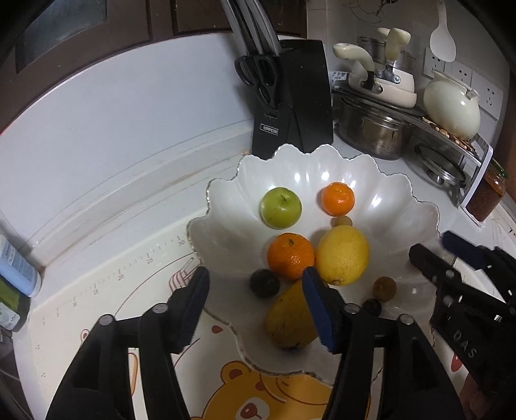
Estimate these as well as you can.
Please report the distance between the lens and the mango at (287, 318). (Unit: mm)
It's 133 mm away.
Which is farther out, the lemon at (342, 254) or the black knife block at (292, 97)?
Farther: the black knife block
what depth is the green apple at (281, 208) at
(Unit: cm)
21.6 cm, roughly.
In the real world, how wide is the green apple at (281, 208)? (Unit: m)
0.049 m, roughly.
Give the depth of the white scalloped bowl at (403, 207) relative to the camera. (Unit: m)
It's roughly 0.215 m from the lens.
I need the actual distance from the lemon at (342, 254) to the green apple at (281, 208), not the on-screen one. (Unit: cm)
Estimated: 8.5 cm.
